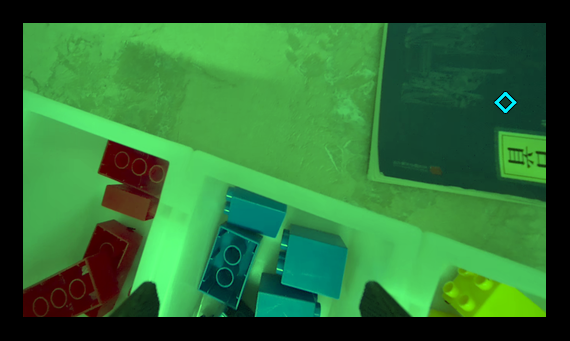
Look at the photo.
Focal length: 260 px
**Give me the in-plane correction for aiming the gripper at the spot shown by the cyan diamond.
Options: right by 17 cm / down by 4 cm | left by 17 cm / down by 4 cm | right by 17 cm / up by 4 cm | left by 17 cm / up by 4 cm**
right by 17 cm / up by 4 cm

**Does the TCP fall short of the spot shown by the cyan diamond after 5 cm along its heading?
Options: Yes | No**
Yes

